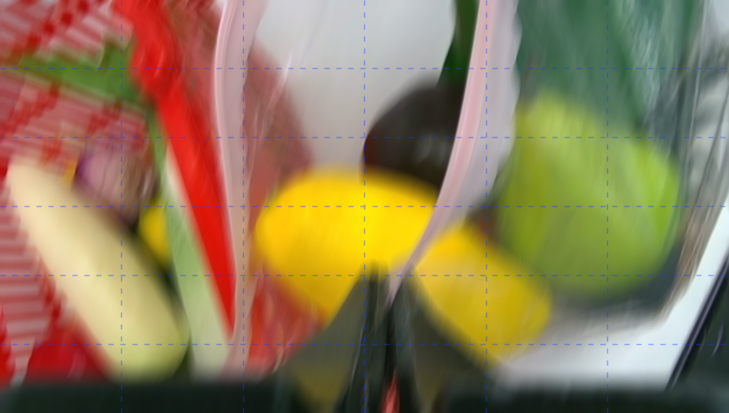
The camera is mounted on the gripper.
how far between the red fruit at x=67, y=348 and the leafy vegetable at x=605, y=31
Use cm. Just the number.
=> 42.3
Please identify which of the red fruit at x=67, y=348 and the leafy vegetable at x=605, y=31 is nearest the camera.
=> leafy vegetable
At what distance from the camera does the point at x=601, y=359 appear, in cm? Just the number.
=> 37.9
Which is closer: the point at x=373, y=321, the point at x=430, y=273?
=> point at x=373, y=321
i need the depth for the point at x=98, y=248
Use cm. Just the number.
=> 39.6
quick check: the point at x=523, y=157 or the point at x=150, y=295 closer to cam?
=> point at x=523, y=157
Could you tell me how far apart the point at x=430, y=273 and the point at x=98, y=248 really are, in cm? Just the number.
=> 30.6
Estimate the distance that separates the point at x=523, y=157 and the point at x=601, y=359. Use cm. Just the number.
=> 26.3
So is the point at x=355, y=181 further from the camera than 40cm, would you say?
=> No.
